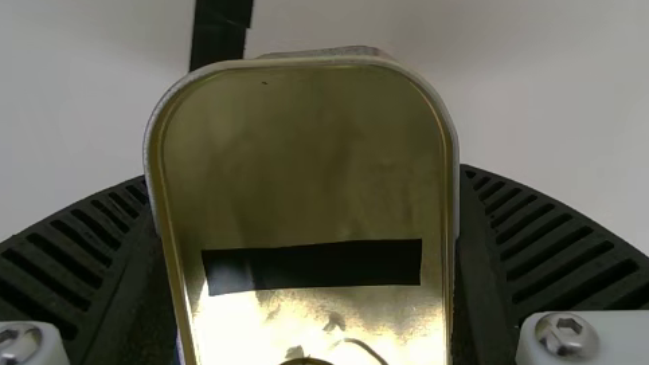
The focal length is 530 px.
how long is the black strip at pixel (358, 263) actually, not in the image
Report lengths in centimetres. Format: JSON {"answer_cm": 3.9}
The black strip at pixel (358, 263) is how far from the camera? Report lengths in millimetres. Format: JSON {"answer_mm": 96}
